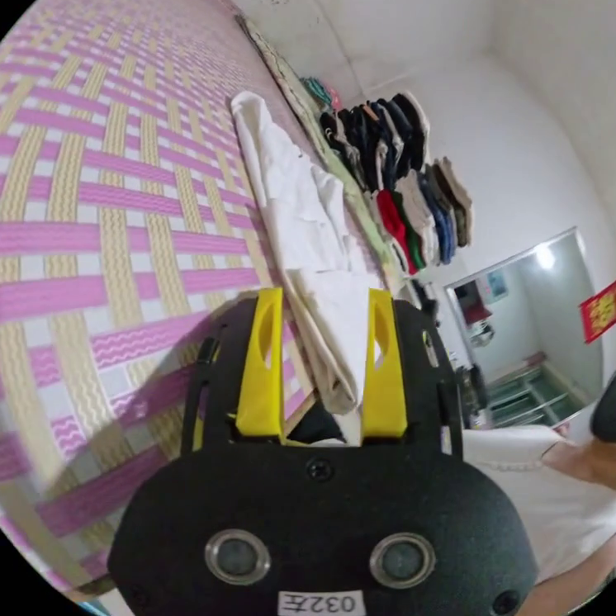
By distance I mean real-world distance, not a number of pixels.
If I drew a straight line from pixel (x=290, y=350) to pixel (x=396, y=248), how long would it be? Reply in plain English.
Answer: roughly 71.8 centimeters
Report the depth difference of pixel (x=369, y=244) with respect to pixel (x=300, y=311). Reply in plain English.
Answer: Pixel (x=369, y=244) is 49.5 centimeters farther back.
If you stretched a string from pixel (x=419, y=131) straight to pixel (x=369, y=244), how long would it be? Reply in plain English.
Answer: Roughly 57.3 centimeters in a straight line.
Report the point-to-point distance between pixel (x=300, y=311) and pixel (x=163, y=287). Reply in plain English.
Answer: Close to 10.9 centimeters.
Pixel (x=163, y=287) vs pixel (x=419, y=131): is the first one farther from the camera? (Y/N)
Answer: N
Range to pixel (x=396, y=248)? Reply in plain English.
Answer: About 77.3 centimeters from the camera.
